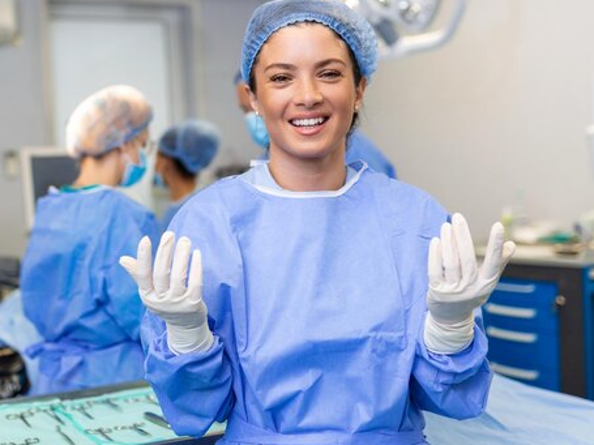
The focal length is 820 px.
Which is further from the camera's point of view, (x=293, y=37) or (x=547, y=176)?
(x=547, y=176)

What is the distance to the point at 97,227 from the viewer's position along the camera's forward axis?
83.4 inches

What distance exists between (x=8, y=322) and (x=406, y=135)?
8.91 feet

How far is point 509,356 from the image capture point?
330cm

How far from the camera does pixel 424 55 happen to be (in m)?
4.49

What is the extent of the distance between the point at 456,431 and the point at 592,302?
1.70 m

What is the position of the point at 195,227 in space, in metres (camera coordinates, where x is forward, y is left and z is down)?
(1.31, 0.16, 0.01)

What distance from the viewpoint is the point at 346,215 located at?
1.36 meters

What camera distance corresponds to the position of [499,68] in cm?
404

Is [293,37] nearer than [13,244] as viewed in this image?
Yes

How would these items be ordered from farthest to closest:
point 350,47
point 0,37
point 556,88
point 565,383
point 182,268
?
point 0,37 > point 556,88 > point 565,383 > point 350,47 > point 182,268

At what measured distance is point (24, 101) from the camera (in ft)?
15.5

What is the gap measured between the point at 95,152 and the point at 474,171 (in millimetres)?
2422

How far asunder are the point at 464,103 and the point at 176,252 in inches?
131

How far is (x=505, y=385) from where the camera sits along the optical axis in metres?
1.87

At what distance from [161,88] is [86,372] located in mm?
3382

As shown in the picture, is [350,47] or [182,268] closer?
[182,268]

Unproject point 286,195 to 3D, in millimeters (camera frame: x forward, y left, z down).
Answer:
(1348, 17, -45)

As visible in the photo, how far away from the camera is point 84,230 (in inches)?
83.6

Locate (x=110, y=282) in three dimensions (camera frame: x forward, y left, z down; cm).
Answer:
(207, 48, 15)

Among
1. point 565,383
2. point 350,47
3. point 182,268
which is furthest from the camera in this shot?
point 565,383

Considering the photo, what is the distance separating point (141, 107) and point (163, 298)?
135 centimetres

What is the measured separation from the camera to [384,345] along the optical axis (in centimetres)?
125
